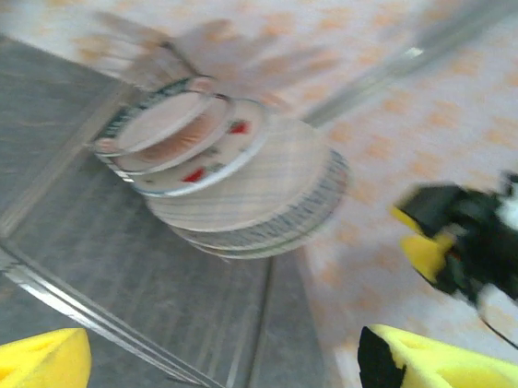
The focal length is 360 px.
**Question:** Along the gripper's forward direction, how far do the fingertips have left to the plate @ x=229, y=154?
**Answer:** approx. 35.6 cm

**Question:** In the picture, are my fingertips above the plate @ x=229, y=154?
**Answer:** no

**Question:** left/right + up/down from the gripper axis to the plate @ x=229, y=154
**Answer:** right: 0.7 cm and down: 5.8 cm

